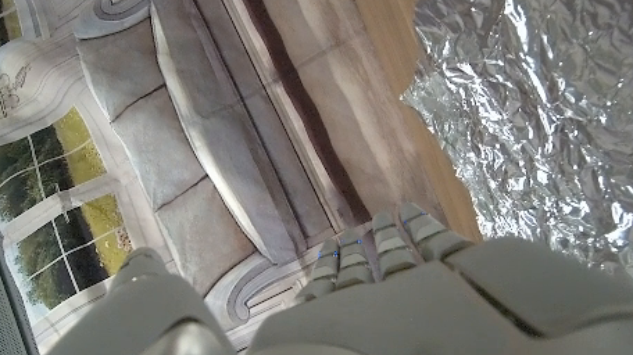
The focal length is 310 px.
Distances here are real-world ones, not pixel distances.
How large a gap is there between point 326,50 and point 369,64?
8.5cm

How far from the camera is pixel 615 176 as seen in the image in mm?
211

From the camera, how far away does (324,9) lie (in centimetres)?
62.1

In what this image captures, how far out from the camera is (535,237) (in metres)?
0.295

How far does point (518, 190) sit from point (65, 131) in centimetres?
81.2

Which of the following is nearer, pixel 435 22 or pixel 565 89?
pixel 565 89

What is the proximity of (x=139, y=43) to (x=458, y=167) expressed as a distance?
0.639 meters

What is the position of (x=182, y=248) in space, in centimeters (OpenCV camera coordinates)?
(-27.0, 13.2, 58.8)

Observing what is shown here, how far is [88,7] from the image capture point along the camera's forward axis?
66.0 centimetres

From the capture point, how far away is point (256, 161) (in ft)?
1.872

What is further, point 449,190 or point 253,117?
point 253,117

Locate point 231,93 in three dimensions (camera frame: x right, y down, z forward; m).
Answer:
(-0.169, -0.148, 0.603)

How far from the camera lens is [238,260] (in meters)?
0.568

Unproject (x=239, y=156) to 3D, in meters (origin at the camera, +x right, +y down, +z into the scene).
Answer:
(-0.146, -0.035, 0.571)

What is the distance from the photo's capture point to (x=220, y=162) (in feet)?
1.863

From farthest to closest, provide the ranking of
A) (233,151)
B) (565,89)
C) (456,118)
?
(233,151) → (456,118) → (565,89)

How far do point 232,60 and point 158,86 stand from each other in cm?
15.3

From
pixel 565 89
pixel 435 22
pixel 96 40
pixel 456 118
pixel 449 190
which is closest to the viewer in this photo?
pixel 565 89

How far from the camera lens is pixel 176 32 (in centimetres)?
63.4

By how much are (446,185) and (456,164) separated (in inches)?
5.03

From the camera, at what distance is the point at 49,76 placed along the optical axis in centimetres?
63.5

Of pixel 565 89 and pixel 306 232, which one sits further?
pixel 306 232

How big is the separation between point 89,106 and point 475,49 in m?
0.696
